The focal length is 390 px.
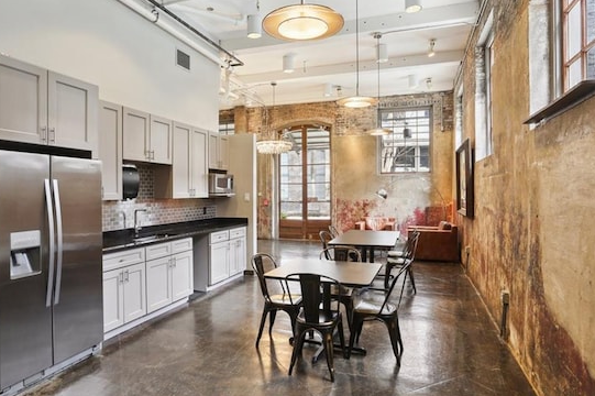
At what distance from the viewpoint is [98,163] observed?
3503mm

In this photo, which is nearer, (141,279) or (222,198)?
(141,279)

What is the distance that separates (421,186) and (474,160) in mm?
4093

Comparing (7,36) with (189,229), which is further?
(189,229)

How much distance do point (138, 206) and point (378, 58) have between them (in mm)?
4847

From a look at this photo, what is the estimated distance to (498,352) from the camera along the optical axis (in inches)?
147

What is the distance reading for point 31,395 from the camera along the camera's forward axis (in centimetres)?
286

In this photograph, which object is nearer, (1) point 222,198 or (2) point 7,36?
(2) point 7,36

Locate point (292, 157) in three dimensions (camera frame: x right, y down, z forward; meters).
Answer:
(-0.17, -1.20, 11.63)

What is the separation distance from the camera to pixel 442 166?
1020 centimetres

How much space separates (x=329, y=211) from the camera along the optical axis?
11.3 m

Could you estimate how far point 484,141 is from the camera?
586cm

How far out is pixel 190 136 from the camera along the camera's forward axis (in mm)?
5813

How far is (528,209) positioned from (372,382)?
188 cm

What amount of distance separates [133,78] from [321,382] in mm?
4214

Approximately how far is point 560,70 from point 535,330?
198 centimetres

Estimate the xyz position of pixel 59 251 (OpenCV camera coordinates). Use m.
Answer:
(-1.95, 0.44, 3.13)

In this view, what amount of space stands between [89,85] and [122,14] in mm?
1713

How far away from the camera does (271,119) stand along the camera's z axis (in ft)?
38.0

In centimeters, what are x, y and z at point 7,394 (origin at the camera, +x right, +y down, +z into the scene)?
(-212, 143, 278)

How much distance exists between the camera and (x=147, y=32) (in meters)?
5.19

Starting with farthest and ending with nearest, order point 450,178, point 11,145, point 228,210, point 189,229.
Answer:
point 450,178 > point 228,210 > point 189,229 > point 11,145

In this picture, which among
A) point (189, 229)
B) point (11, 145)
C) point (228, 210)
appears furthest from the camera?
point (228, 210)
